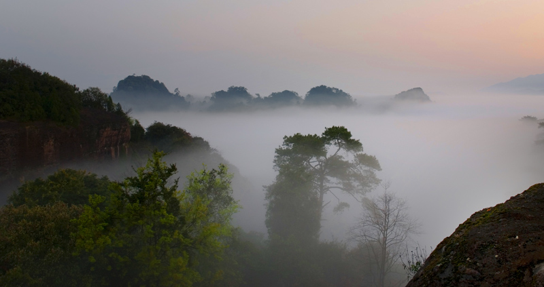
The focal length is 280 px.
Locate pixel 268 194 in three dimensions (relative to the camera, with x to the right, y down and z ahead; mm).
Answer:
(-355, 5911, 32875)

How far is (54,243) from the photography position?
12.7m

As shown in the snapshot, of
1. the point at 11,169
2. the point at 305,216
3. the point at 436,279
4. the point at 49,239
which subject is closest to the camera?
the point at 436,279

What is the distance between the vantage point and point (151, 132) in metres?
48.8

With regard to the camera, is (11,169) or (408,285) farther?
(11,169)

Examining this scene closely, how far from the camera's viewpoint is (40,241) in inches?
483

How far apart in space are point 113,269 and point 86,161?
21.4 m

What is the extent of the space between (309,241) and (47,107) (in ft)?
94.0

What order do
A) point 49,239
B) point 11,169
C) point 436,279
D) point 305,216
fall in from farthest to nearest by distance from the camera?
point 305,216, point 11,169, point 49,239, point 436,279

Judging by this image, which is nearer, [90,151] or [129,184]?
[129,184]

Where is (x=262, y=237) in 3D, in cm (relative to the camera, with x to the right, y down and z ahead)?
(-127, 1218, 3656)

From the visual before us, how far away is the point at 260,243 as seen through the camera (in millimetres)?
34750

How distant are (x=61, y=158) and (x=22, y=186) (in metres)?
10.8

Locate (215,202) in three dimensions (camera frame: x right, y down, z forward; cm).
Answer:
(-457, 482, 2312)

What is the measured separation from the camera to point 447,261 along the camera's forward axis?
11.5 ft

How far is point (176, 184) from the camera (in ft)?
49.4

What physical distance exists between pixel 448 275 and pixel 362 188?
1144 inches

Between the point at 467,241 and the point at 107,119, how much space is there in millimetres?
37826

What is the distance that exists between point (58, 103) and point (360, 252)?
1317 inches

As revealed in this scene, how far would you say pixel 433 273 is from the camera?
11.4ft

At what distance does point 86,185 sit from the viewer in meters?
20.8

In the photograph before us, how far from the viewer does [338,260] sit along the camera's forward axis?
27469 millimetres

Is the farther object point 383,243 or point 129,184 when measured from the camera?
point 383,243
